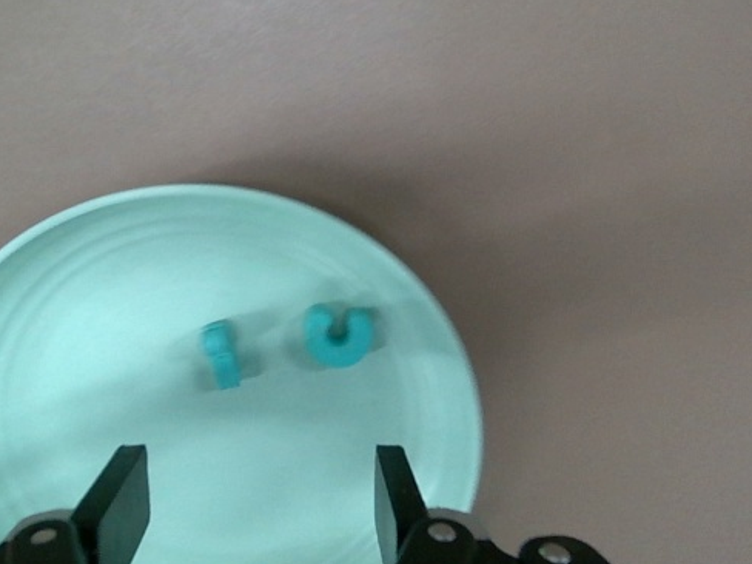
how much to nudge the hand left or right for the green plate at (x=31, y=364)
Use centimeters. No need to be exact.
In the left-right direction, the green plate at (x=31, y=364) is displaced from the claw by 9 centimeters left.
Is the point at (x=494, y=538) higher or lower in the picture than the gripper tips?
The point at (x=494, y=538) is lower in the picture.
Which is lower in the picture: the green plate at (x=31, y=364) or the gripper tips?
The gripper tips are lower in the picture.
